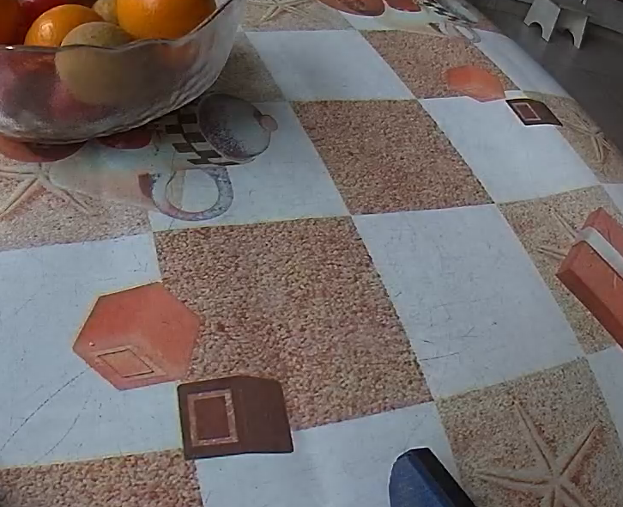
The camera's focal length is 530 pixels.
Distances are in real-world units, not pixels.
Q1. Say how far pixel (75, 24) is from pixel (456, 7).
A1. Looks like 0.250m.

Q2. Work out how far pixel (57, 216) is from the camera's viewpoint.
A2. About 0.148m.

Q3. Pixel (569, 461) or pixel (270, 204), which one's closer?
A3. Pixel (569, 461) is closer.

